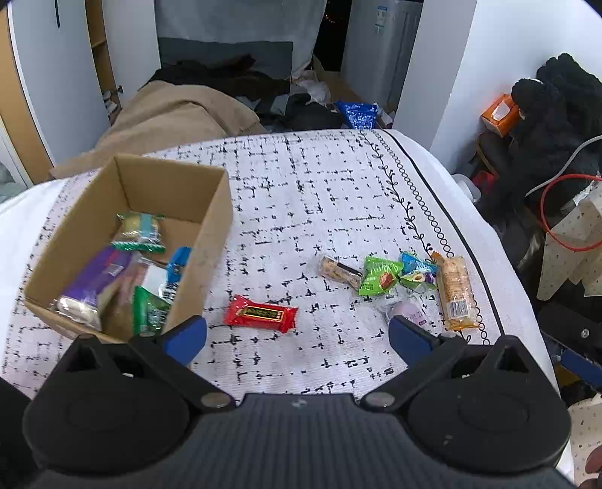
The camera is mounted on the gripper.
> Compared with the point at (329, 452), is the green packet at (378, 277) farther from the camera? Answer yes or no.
Yes.
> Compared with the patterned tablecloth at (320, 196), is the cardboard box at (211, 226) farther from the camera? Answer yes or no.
No.
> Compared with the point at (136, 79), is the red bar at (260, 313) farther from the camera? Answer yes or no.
No.
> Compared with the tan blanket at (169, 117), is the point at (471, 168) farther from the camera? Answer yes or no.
Yes.
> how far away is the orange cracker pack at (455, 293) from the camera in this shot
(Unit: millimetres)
281 mm.
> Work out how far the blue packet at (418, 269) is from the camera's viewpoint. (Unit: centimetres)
29.1 cm.
